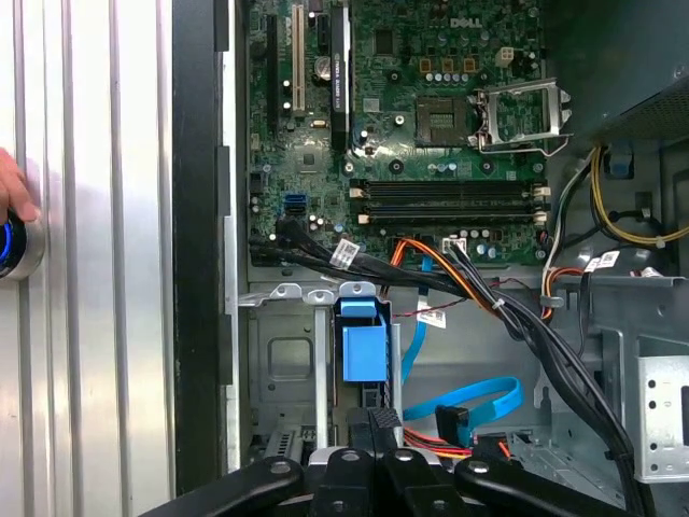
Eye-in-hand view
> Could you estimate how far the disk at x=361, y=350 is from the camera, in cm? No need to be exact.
20 cm
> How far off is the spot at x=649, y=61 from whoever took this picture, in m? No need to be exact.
0.25 m
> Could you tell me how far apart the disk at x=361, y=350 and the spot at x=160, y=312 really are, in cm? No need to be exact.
22 cm
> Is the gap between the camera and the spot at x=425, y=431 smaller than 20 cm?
no
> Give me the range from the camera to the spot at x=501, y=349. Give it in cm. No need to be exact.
37 cm
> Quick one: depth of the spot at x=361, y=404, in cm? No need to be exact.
21 cm
